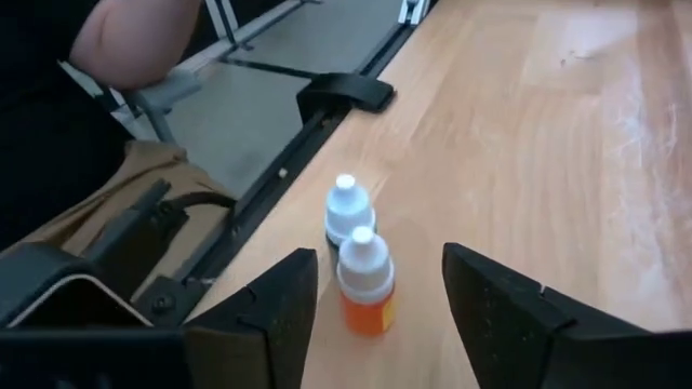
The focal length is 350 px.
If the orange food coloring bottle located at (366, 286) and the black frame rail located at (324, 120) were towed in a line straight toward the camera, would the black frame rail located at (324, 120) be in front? no
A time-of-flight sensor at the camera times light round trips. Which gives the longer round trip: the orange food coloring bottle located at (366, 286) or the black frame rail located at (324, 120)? the black frame rail
